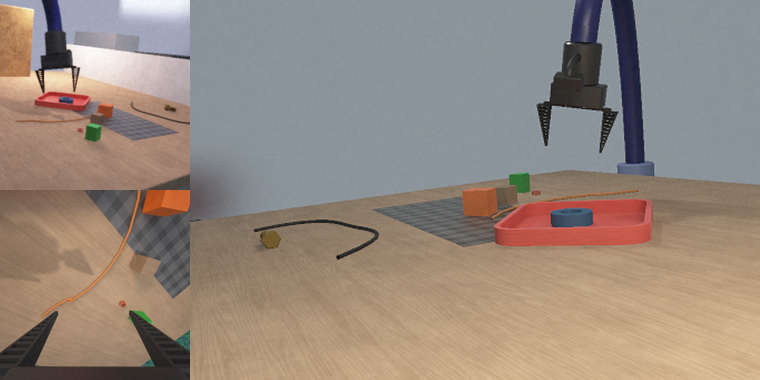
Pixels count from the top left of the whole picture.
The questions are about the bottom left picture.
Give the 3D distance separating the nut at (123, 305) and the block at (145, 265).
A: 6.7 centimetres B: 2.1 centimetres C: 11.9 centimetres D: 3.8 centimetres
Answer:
C
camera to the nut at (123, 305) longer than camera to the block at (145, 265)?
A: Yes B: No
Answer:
A
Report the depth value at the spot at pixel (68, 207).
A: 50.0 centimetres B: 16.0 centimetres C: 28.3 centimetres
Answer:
B
